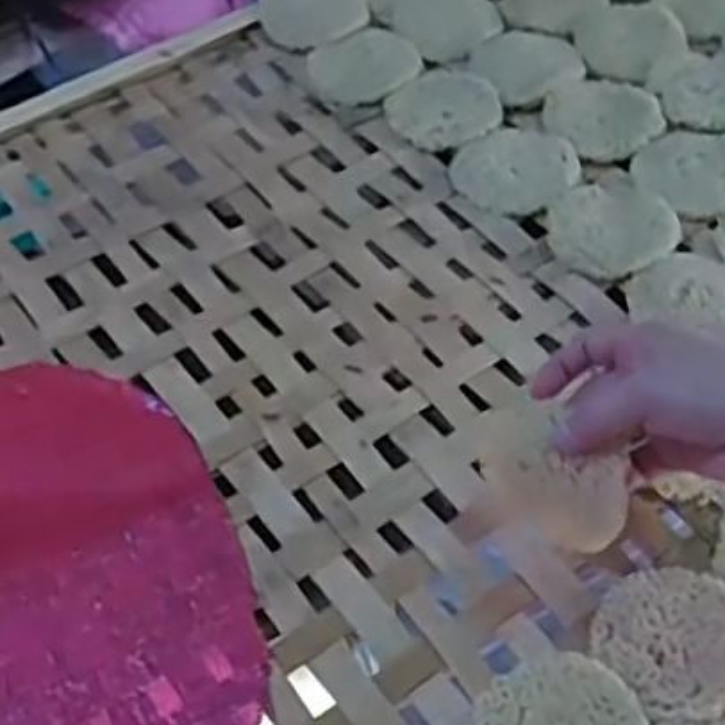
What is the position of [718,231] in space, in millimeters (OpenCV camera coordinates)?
(220, -81, 631)

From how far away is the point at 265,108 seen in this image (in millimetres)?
752

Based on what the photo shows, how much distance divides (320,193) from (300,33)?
16.8cm

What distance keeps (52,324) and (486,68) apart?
0.346m

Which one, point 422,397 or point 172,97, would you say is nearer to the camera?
point 422,397

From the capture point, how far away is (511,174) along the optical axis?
678 millimetres

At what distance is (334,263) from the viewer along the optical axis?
2.124 feet

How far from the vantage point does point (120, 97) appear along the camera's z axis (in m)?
0.766

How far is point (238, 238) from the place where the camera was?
2.199 ft

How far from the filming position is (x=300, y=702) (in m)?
0.470

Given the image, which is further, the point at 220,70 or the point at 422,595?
the point at 220,70

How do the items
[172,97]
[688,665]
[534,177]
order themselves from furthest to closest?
1. [172,97]
2. [534,177]
3. [688,665]

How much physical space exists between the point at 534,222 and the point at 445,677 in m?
0.305

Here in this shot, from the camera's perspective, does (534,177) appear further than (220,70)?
No

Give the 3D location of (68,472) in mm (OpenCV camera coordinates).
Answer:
(-155, 59, 554)

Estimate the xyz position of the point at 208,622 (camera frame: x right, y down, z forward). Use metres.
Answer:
(-0.075, 0.127, 0.498)

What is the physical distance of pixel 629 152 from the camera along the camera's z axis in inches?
26.92

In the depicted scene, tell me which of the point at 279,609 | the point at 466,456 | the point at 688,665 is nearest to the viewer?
the point at 688,665

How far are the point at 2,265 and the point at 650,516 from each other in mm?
426

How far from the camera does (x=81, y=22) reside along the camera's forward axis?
172.6 centimetres

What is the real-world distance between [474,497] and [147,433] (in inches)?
7.18

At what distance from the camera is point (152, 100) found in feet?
2.505

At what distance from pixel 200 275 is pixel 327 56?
21.4 cm
